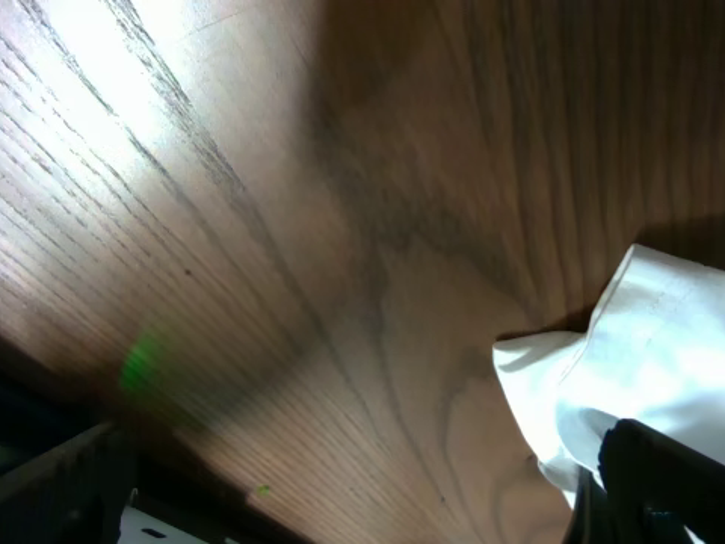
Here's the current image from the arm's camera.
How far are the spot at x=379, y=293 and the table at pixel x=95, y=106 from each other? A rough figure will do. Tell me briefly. Best guess: 10 centimeters.
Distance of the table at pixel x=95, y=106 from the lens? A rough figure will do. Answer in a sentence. Its depth is about 13 centimeters.
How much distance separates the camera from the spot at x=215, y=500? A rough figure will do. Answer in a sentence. The depth is 29 centimeters.
